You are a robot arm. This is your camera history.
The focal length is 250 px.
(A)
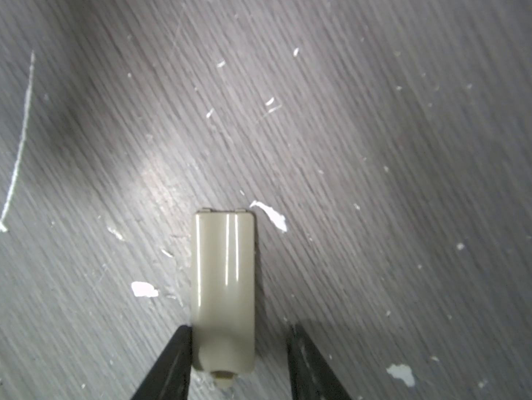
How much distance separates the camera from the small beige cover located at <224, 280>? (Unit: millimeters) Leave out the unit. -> 87
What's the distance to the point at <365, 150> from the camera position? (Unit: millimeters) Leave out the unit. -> 89
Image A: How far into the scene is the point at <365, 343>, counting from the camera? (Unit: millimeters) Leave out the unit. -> 98
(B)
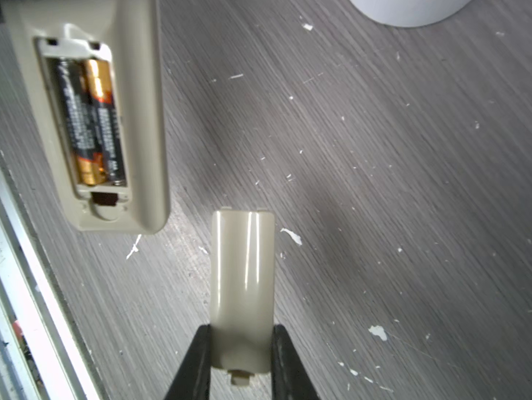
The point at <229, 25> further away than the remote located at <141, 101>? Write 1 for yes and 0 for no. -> 1
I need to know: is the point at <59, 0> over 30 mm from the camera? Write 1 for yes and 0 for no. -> 1
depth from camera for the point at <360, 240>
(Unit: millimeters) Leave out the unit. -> 165
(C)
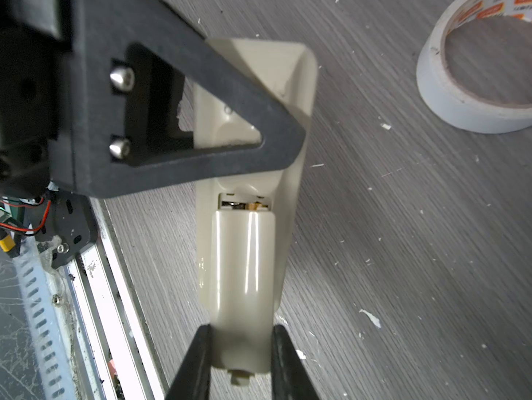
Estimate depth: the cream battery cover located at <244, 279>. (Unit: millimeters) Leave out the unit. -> 88
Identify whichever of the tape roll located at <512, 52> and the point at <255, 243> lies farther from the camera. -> tape roll located at <512, 52>
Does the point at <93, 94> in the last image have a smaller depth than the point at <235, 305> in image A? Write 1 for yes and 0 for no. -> 1
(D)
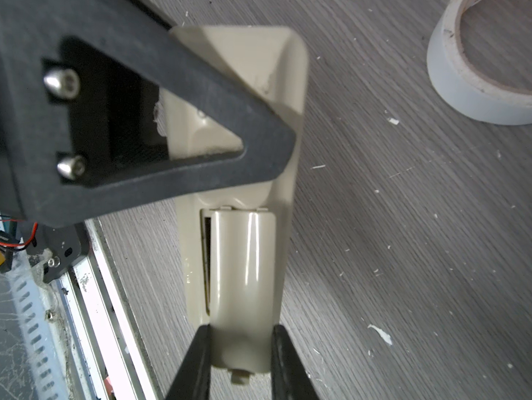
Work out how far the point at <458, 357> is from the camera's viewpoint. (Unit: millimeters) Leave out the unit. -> 162
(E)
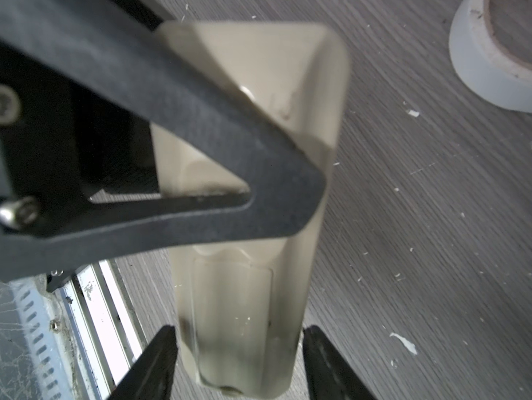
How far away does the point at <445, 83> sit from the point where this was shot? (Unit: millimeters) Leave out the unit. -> 166
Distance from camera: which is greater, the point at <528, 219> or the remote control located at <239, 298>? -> point at <528, 219>
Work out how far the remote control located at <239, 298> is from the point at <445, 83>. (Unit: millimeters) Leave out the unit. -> 179
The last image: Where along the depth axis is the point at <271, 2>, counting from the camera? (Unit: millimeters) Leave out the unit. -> 196
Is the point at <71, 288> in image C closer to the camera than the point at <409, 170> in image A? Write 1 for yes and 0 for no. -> 0
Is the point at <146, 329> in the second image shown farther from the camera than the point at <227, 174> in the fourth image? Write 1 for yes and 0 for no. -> 1
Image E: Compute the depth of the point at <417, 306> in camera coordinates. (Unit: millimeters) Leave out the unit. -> 161
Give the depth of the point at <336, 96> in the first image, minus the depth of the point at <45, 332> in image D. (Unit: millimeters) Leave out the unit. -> -139
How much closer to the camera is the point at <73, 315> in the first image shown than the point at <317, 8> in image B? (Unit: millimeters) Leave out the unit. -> 72
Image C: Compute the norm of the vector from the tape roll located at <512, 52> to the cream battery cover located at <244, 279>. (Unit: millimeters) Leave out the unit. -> 241
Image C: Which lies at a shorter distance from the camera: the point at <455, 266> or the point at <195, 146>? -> point at <195, 146>
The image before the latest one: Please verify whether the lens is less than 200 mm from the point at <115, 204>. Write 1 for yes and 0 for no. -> 1
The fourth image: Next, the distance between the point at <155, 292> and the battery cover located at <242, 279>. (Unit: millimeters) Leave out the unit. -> 160
